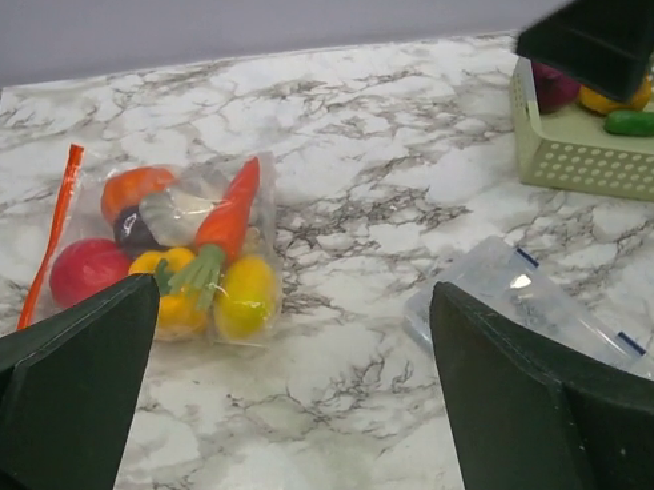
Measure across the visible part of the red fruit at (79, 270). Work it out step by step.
Actual span ~ 7.0 cm
Endpoints: (50, 286), (120, 249)
Span in the image = sqrt((120 - 50)**2 + (286 - 249)**2) = 79 px
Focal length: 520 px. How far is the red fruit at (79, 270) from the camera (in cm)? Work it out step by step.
Distance from the camera = focal length * actual span / span in the image = 520 * 7.0 / 79 = 46.1 cm
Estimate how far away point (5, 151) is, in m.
0.636
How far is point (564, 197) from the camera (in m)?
0.624
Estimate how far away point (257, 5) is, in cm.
71.6
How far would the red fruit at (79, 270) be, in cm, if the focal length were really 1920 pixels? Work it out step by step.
Distance from the camera = focal length * actual span / span in the image = 1920 * 7.0 / 79 = 170.1 cm
